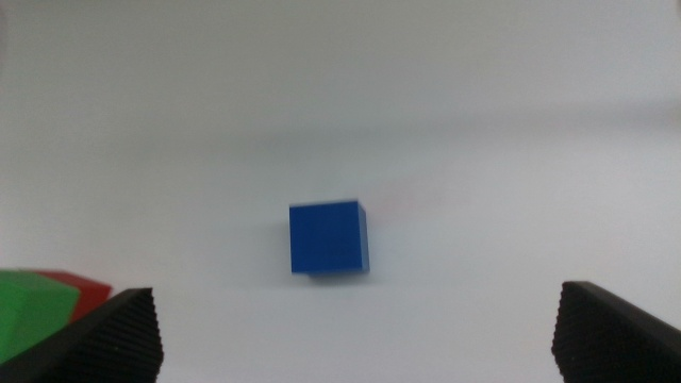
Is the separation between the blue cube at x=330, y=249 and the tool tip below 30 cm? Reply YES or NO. YES
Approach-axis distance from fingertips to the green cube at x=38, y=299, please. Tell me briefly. Looks like 17.5 cm.
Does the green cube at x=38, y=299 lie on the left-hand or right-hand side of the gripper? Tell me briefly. Left!
